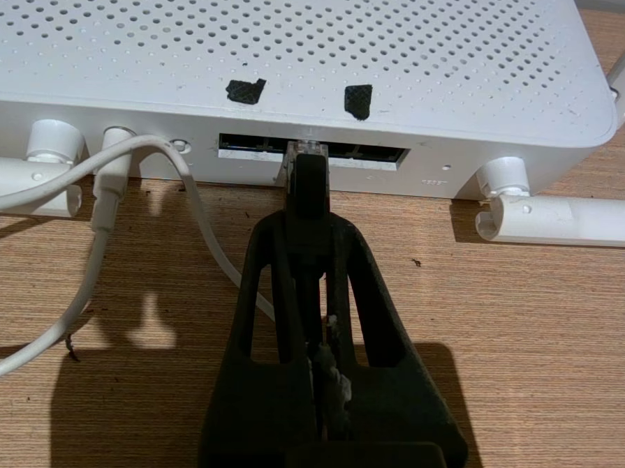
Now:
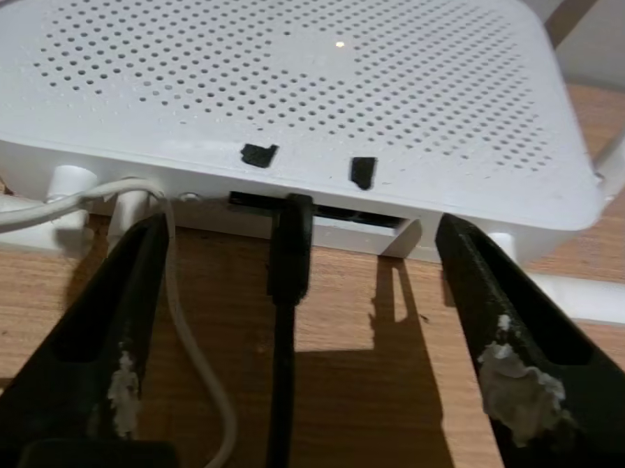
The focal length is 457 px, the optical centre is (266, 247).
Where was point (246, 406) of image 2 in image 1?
hidden
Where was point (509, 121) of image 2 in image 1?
[513, 37]
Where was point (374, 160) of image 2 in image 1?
[370, 87]
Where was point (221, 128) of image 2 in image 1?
[203, 66]
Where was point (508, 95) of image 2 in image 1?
[511, 10]
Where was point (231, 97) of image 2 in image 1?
[212, 33]
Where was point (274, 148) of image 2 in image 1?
[262, 82]
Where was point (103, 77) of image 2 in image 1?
[72, 22]
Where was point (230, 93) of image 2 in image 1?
[210, 29]
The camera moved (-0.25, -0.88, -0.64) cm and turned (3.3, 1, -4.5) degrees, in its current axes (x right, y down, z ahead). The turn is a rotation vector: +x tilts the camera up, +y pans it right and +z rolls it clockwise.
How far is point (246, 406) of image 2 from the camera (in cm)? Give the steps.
Same point in image 1: hidden, so can't triangulate
Estimated depth ≈ 13.4 cm
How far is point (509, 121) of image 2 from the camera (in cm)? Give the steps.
Same point in image 1: (513, 37)
Lens distortion: small
Without the rotation = (513, 37) rotated by (-3.3, -1, 4.5) degrees = (511, 89)
Parallax in y = 89 - 121 = -32 px
Pixels from centre = 89 - 247 = -158 px
Depth = (focal length · move down - pixels from centre · move ahead) / parallax = (457 · (-0.88) - (-158) · (-0.64)) / (-32) = (-402.16 - 101.12) / (-32) = -503.28 / (-32) = 15.7 cm
